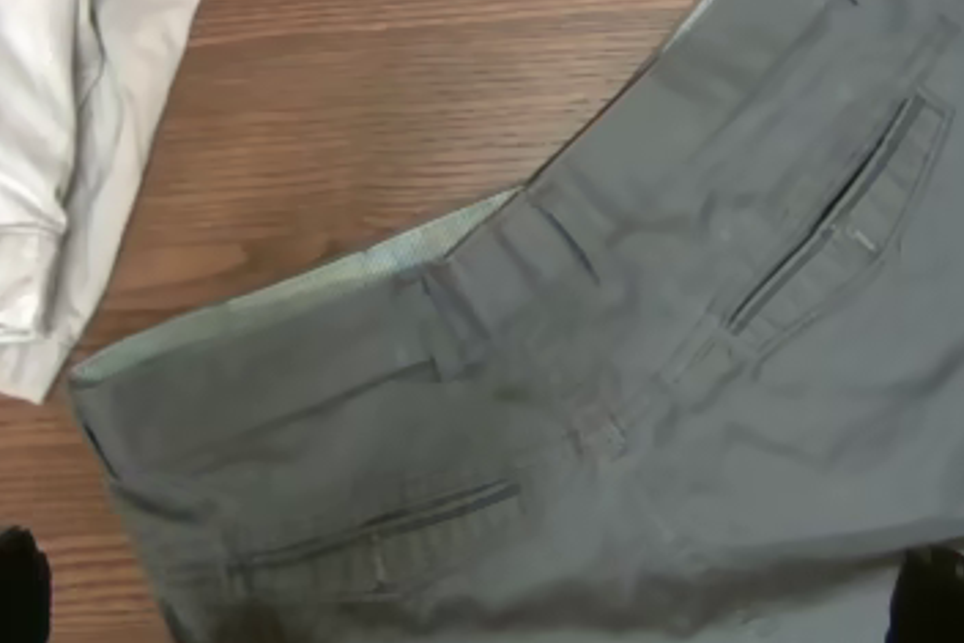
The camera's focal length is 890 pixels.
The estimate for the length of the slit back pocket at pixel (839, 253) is 5 inches.
